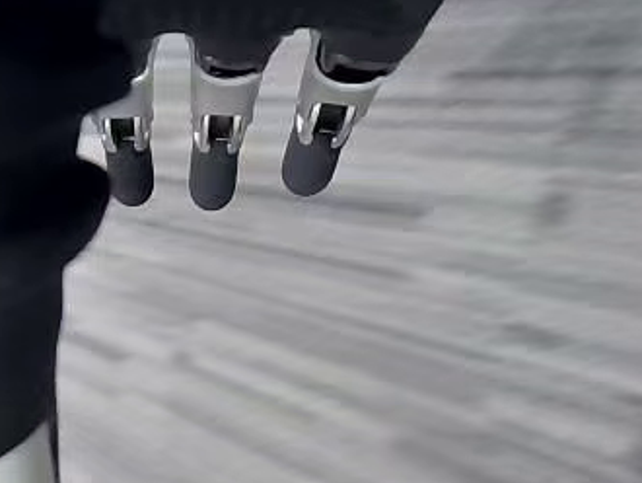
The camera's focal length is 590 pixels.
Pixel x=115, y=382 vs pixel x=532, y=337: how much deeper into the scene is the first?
351 millimetres
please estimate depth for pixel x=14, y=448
64 millimetres
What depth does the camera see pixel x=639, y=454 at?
601 millimetres
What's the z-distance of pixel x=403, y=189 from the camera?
683 millimetres
